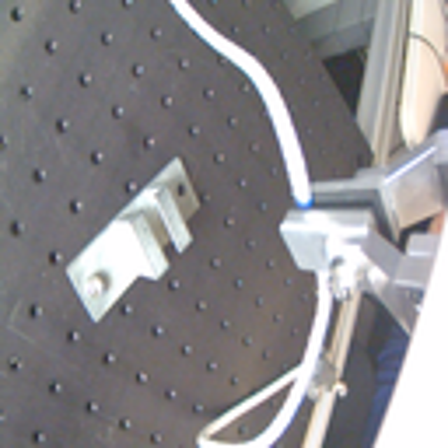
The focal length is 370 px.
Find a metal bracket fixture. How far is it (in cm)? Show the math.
Position in the image: (131, 246)
Edge pixels: (81, 303), (190, 194)
Size in pixels = sqrt((190 - 81)^2 + (303 - 194)^2) = 154 px
Real size: about 8.7 cm
Depth = focal length * real size / size in pixels = 370 * 8.7 / 154 = 20.9 cm
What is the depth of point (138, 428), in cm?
22.0
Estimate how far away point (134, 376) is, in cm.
21.9
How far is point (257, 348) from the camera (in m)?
0.285
